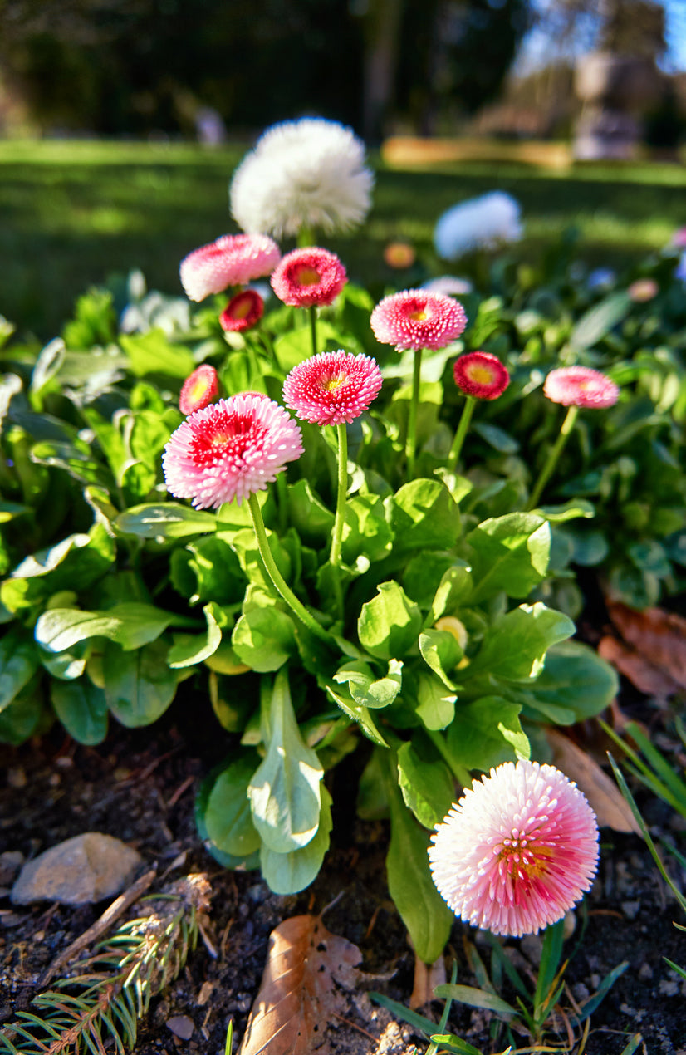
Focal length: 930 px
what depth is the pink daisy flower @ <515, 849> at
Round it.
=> 22 cm
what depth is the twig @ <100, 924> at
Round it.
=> 26 cm
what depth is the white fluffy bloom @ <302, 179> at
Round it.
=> 35 cm
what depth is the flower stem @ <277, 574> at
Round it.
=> 25 cm
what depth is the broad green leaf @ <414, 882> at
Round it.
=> 27 cm
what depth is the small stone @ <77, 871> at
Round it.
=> 27 cm
